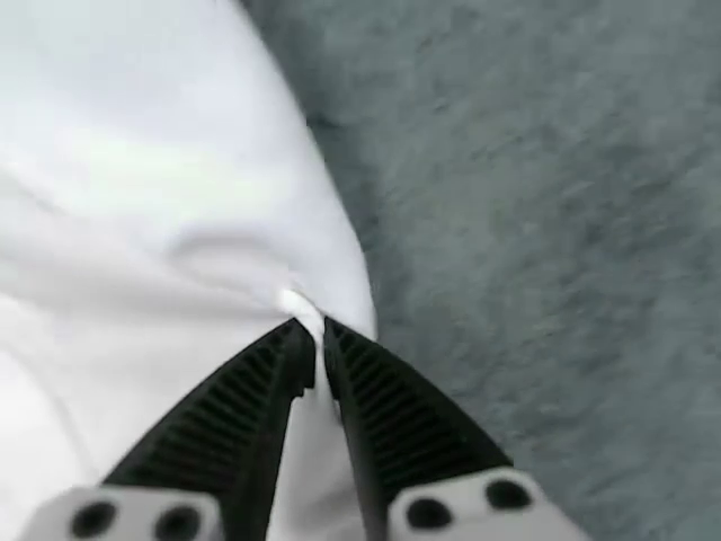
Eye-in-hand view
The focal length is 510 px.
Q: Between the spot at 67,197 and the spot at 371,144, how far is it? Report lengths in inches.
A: about 2.9in
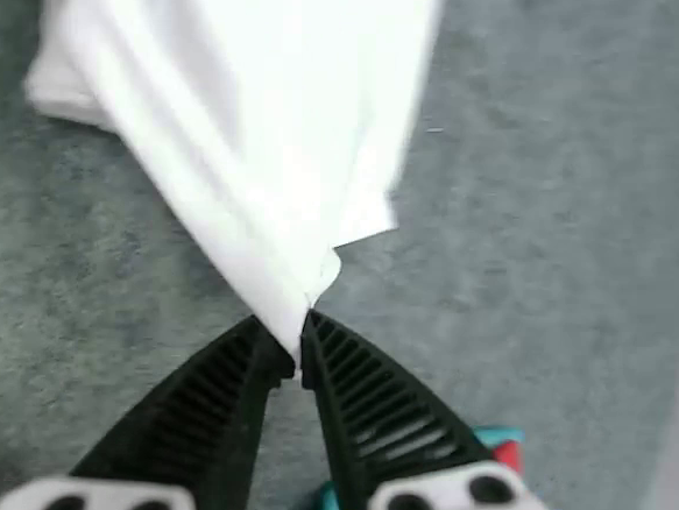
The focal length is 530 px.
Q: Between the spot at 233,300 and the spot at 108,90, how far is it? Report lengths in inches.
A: about 3.6in
